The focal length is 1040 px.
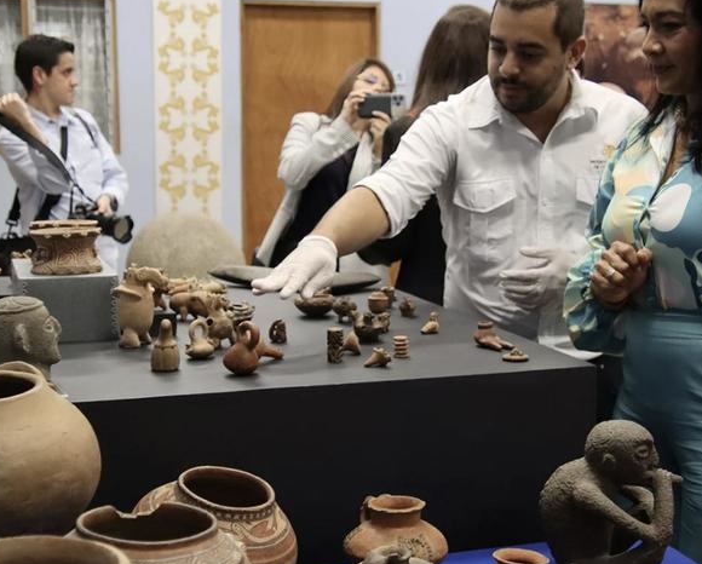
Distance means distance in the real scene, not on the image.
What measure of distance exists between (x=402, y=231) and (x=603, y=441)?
5.73 feet

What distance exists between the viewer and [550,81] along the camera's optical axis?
2.81 metres

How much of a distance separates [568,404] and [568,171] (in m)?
0.88

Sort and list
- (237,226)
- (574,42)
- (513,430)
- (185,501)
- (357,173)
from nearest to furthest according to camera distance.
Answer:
1. (185,501)
2. (513,430)
3. (574,42)
4. (357,173)
5. (237,226)

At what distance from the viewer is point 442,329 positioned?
2.60m

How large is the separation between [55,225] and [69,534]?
49.0 inches

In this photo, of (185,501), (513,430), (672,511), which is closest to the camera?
(185,501)

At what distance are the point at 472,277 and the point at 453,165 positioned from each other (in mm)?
330

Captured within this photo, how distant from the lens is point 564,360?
2.28 meters

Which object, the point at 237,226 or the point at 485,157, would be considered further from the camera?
the point at 237,226

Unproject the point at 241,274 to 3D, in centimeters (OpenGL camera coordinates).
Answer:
(-35, 3, -334)

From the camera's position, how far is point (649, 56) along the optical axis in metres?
2.15

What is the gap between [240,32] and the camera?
717cm

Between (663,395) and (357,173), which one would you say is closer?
(663,395)

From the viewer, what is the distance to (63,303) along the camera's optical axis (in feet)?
7.86

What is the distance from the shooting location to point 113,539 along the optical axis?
4.12 ft

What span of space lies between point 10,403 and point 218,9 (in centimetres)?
607

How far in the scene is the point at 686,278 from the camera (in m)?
2.09

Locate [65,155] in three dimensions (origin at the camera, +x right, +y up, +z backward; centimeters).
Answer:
(-135, 60, -497)

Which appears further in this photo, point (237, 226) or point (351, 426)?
point (237, 226)

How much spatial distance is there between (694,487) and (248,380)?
922mm

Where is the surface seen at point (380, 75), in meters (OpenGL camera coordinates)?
(0.13, 0.88, -4.48)

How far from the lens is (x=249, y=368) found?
208 cm
